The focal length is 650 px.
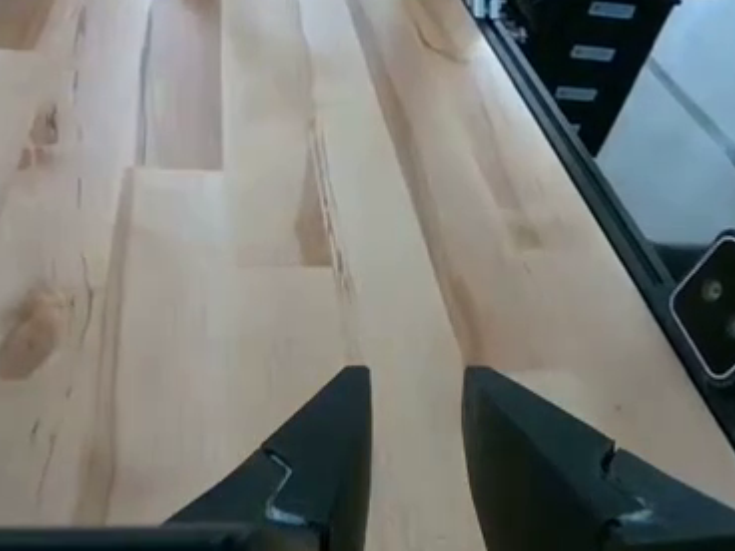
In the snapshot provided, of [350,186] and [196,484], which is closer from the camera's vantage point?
[196,484]

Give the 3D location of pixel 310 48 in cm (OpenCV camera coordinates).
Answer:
(-3.6, -14.4, 41.4)

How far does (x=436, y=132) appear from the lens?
1.207 feet

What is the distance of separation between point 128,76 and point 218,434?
23.2cm

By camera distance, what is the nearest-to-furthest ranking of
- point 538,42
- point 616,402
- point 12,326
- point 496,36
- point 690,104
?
point 12,326
point 616,402
point 496,36
point 538,42
point 690,104

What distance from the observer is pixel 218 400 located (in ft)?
0.73

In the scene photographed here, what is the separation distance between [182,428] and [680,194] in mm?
2041

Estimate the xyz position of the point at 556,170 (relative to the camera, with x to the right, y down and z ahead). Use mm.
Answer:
(105, -58, 361)

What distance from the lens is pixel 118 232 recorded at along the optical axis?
27.1 centimetres

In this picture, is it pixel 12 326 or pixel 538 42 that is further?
pixel 538 42

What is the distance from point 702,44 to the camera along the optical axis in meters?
2.89

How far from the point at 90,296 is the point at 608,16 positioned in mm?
560

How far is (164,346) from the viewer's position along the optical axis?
234 millimetres

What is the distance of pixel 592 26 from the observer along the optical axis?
2.040 ft

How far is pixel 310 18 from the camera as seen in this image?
0.44 m

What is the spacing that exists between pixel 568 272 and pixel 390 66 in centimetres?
19.2

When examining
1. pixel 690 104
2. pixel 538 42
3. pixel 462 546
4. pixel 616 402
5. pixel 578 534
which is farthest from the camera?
pixel 690 104

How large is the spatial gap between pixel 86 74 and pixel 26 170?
0.291ft

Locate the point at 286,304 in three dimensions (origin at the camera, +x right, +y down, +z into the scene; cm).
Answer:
(-3.2, 1.2, 25.8)

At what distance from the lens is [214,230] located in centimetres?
28.1

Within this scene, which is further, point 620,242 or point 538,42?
point 538,42

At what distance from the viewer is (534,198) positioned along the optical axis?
0.34 metres

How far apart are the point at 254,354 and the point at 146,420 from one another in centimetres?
4.5
